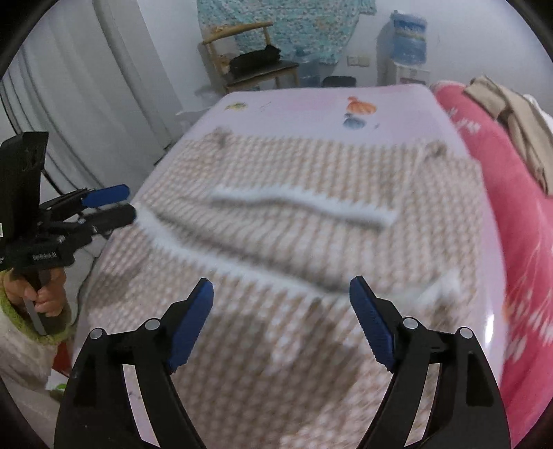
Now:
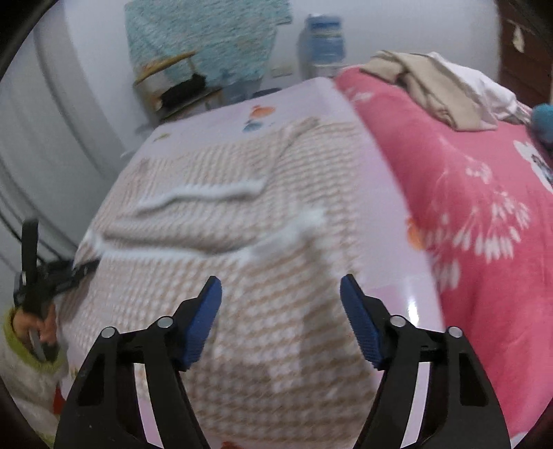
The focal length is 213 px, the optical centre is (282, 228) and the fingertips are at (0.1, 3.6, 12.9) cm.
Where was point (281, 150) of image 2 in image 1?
[412, 176]
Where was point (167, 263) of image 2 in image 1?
[265, 289]
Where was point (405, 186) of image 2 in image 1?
[505, 252]
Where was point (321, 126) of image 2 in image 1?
[451, 159]
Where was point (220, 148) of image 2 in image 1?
[334, 146]
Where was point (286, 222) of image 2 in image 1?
[423, 277]
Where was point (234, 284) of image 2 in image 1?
[345, 332]
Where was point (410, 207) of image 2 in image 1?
[507, 275]
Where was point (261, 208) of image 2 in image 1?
[392, 247]
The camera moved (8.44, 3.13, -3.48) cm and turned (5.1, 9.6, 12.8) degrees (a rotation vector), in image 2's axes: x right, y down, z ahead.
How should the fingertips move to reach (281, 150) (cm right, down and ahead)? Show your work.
In image 1: (412, 176)
Lens distortion: too large to triangulate
Depth: about 23.0 cm
Right of the camera: about -0.2 cm
Down from the camera: about -8.9 cm
From the fingertips = (right, down, depth) - fingertips = (-0.2, -8.9, 23.0) - (0.1, 3.6, 12.9) = (-0.3, -12.5, 10.1) cm
Between the fingers? no
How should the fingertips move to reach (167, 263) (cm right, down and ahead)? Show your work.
In image 1: (265, 289)
Lens distortion: too large to triangulate
Depth: about 18.2 cm
Right of the camera: about -11.1 cm
Down from the camera: about 3.3 cm
From the fingertips = (right, down, depth) - fingertips = (-11.1, 3.3, 18.2) - (0.1, 3.6, 12.9) = (-11.2, -0.3, 5.3) cm
Between the fingers? no
